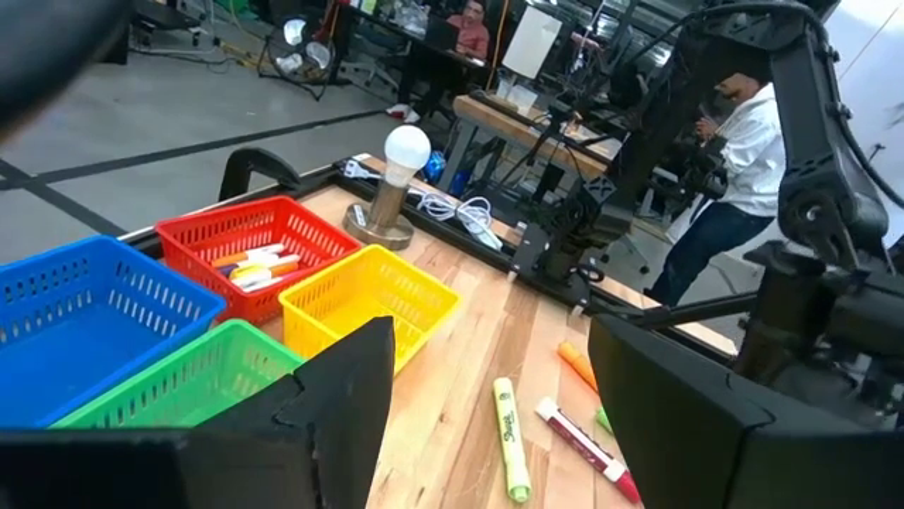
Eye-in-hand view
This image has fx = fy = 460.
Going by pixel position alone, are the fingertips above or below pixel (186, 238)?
below
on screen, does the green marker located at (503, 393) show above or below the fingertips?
below
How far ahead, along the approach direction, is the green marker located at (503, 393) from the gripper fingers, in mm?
266
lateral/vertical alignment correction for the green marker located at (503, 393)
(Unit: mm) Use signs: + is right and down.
[+35, +212]
